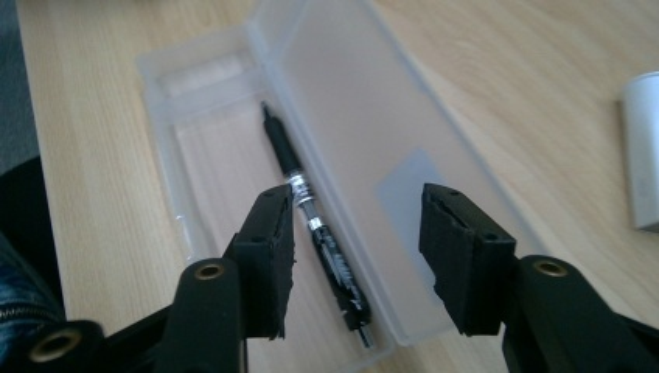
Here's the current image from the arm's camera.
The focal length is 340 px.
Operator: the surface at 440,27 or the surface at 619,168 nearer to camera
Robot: The surface at 619,168
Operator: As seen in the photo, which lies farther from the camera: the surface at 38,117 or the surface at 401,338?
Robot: The surface at 38,117
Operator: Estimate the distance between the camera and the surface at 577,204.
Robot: About 7.2 inches
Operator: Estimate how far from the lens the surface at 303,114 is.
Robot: About 8.2 inches
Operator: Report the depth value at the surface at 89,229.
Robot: About 7.2 inches
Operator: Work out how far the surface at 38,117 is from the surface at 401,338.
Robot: About 10.1 inches
